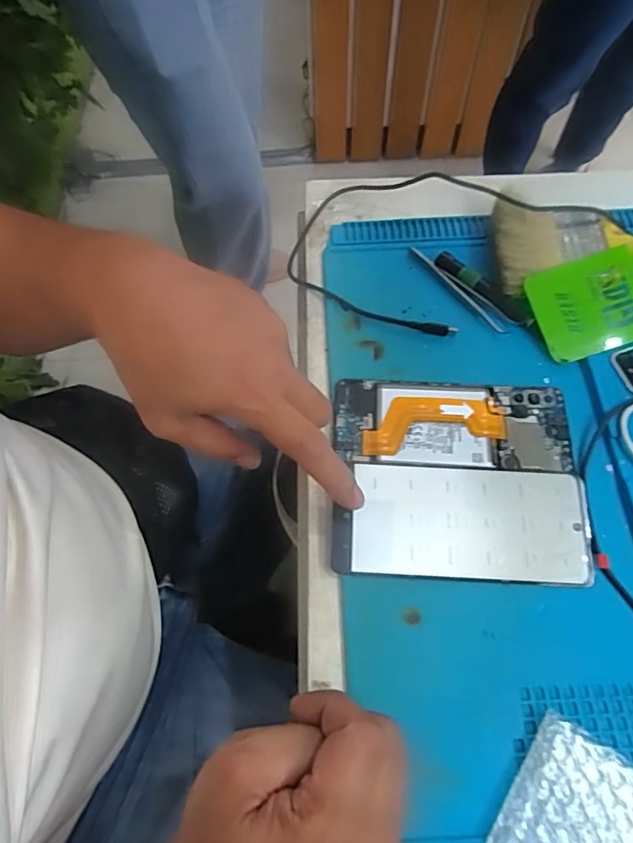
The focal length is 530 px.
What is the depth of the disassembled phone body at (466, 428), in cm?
36.8
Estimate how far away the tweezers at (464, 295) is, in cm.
41.8
